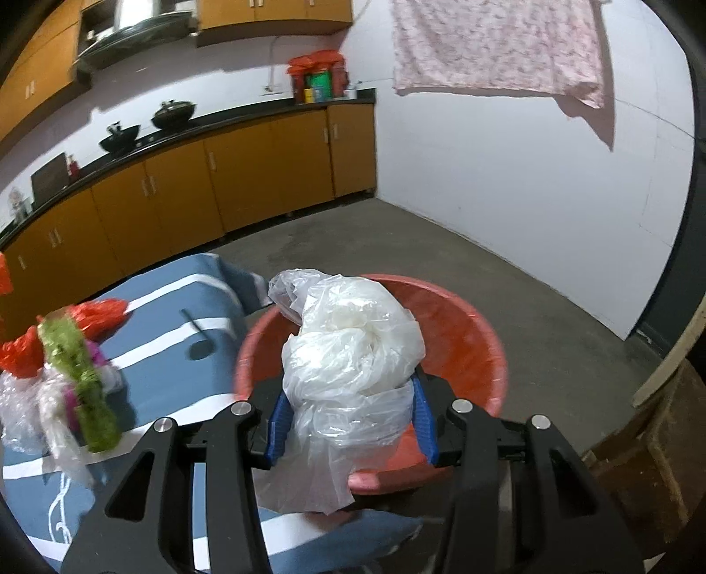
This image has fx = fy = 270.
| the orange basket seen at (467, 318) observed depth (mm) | 294 |
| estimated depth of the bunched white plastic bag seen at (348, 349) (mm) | 94 |
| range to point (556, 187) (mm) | 839 |
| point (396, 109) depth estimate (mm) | 1431 |
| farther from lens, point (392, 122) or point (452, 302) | point (392, 122) |
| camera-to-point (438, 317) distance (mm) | 336 |
